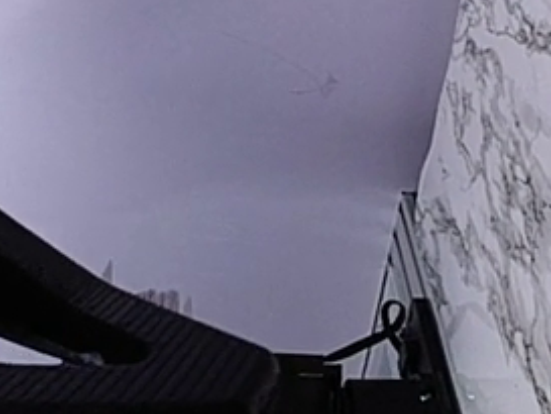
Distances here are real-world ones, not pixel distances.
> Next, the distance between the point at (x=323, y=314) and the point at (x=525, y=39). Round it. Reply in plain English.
Measured in 3D, the distance from the point at (x=323, y=314) to the point at (x=525, y=39) is 42 cm.
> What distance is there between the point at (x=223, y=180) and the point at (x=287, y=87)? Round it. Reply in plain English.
The direct distance between the point at (x=223, y=180) and the point at (x=287, y=87) works out to 11 cm.
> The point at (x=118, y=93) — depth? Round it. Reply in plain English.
The distance from the camera to the point at (x=118, y=93) is 56 cm.
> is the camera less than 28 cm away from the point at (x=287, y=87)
No.
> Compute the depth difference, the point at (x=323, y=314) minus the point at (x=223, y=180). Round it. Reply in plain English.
Behind the point at (x=223, y=180), at a greater camera distance, sits the point at (x=323, y=314), by 10 cm.
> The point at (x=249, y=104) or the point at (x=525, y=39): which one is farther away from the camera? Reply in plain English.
Of the point at (x=249, y=104) and the point at (x=525, y=39), the one with the larger depth is the point at (x=249, y=104).
